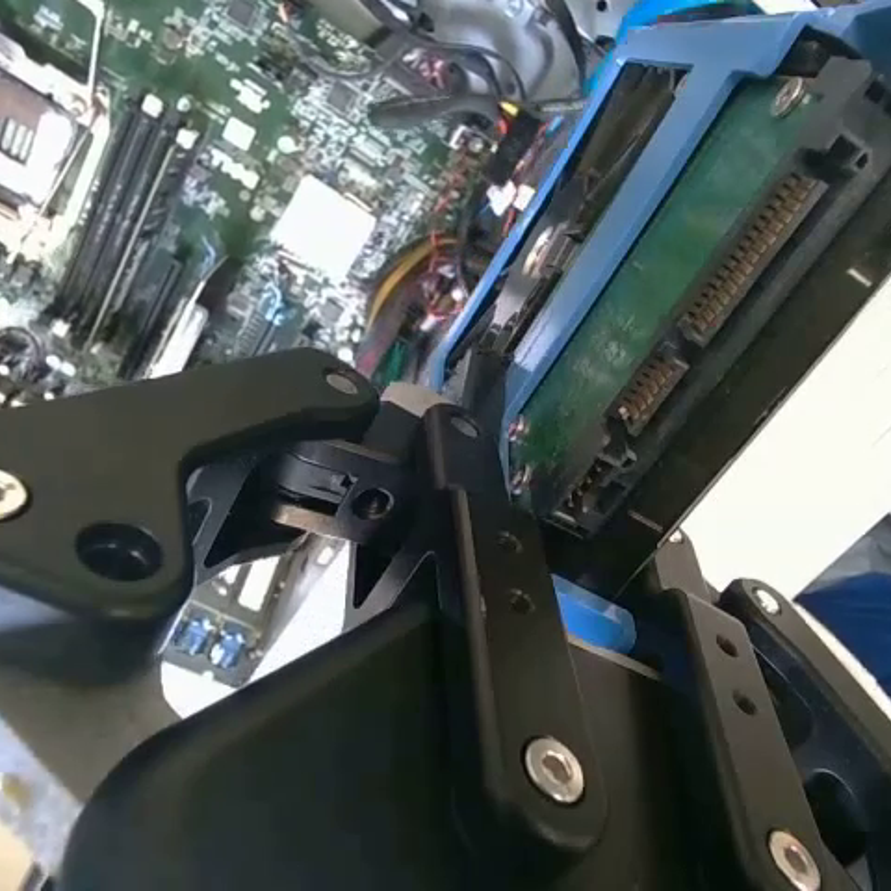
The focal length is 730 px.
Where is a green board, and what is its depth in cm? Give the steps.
Pixel: (737, 158)
Edges: (531, 467), (769, 112)
Size in the image = √((769 − 531)² + (467 − 112)²) = 427 px
Real size ≈ 6.1 cm
Distance = focal length × real size ÷ size in the image = 730 × 6.1 ÷ 427 = 10.4 cm
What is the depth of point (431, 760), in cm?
6.6
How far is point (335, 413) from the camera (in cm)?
9.9
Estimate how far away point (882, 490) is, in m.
0.556
